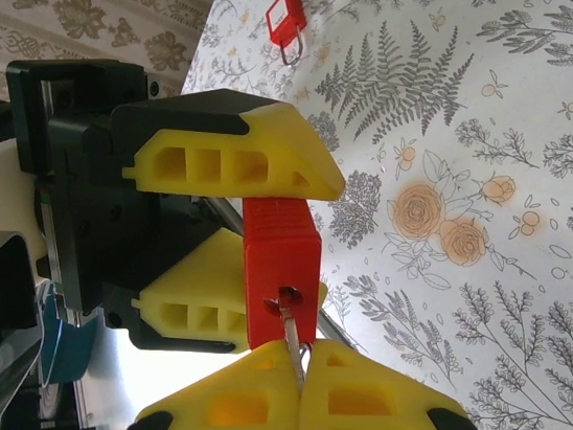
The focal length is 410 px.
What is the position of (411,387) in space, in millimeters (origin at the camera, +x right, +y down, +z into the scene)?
(21, 29, 69)

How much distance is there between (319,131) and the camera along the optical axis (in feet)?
1.243

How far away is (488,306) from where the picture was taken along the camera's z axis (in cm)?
23.6

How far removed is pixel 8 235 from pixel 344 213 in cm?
26.1

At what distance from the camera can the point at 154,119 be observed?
115mm

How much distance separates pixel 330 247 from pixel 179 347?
0.696 feet

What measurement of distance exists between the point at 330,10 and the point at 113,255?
33.9cm

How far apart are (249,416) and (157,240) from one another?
0.368 ft

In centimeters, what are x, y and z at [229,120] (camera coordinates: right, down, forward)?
(-1.6, -2.7, 11.6)

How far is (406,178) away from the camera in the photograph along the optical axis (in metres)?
0.295

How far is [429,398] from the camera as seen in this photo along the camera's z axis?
6.6 centimetres

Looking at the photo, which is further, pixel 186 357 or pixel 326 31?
pixel 186 357

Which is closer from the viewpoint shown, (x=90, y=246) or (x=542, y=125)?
(x=90, y=246)

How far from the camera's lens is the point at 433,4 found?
11.74 inches

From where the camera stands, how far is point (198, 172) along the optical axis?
12.3cm

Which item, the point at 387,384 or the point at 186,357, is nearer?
the point at 387,384

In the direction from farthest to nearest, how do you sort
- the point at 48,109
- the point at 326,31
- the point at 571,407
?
the point at 326,31 → the point at 571,407 → the point at 48,109

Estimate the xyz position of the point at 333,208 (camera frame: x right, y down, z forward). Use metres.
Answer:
(0.040, -0.005, 0.350)

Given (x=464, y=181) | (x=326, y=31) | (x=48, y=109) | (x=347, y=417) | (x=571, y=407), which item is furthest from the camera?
(x=326, y=31)

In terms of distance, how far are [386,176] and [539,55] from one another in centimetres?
12.3

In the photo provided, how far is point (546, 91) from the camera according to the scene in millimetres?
228

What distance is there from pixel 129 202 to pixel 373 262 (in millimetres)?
202

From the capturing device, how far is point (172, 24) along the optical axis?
2.243 ft
